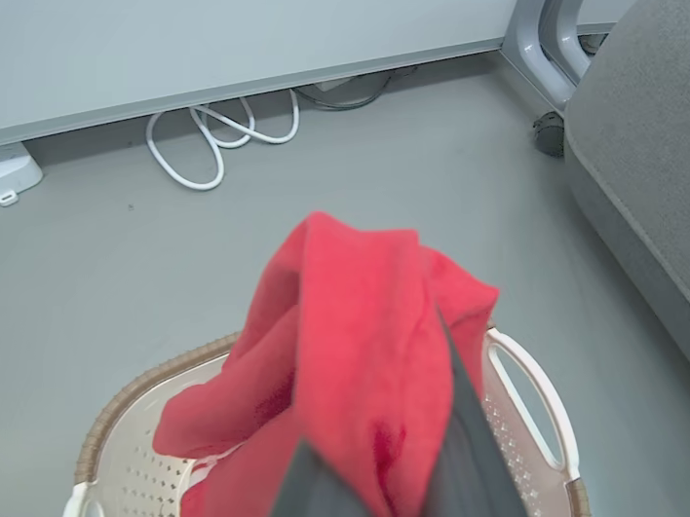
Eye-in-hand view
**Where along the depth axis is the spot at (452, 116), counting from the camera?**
71.1 cm

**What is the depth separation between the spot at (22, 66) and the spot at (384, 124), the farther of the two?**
19.5 cm

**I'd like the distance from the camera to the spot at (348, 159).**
65.3 cm

